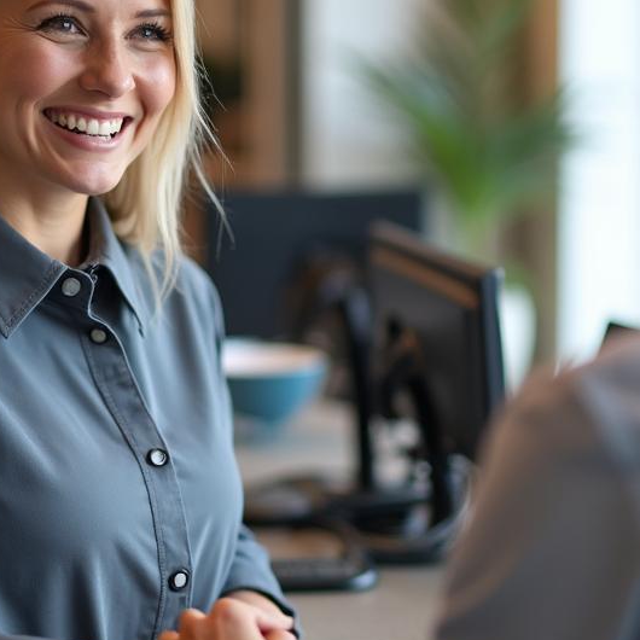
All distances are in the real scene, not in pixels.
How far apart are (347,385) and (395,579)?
34.6 inches

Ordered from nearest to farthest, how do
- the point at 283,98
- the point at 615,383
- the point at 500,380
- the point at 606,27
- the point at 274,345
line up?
the point at 615,383 < the point at 500,380 < the point at 274,345 < the point at 606,27 < the point at 283,98

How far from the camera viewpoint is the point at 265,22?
5.55m

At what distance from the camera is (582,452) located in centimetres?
77

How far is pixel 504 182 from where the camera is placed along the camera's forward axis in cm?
423

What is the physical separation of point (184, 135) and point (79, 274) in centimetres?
29

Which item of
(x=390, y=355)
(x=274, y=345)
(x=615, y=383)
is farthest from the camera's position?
(x=274, y=345)

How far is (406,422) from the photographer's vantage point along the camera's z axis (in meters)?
2.66

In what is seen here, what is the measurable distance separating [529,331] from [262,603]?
2813mm

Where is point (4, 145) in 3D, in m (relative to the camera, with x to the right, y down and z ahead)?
(-0.30, -0.17, 1.52)

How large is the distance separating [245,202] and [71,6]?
64.8 inches

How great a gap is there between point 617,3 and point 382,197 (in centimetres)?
134

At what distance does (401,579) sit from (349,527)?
187mm

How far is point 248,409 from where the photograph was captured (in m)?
2.69

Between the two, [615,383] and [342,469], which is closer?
[615,383]

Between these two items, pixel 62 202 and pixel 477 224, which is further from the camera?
pixel 477 224

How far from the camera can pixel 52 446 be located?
141 cm

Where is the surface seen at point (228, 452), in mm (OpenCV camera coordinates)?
(-90, 131, 1600)

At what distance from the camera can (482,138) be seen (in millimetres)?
4221

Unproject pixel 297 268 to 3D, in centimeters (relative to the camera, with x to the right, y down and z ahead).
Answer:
(-4, -10, 318)

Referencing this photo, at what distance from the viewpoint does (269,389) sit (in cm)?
266

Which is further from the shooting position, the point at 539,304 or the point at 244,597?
the point at 539,304

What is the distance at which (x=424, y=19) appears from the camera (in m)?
4.56
